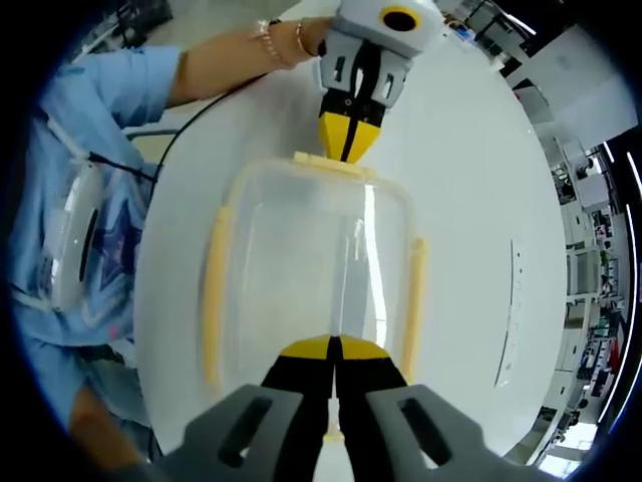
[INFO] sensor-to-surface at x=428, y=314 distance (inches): 9.1
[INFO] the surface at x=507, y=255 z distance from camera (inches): 11.7
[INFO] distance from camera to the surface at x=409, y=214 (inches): 9.7
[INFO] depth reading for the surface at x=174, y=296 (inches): 6.5
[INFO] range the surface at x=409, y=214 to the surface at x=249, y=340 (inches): 9.0
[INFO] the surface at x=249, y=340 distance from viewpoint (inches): 7.0
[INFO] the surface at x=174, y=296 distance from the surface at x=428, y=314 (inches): 11.4
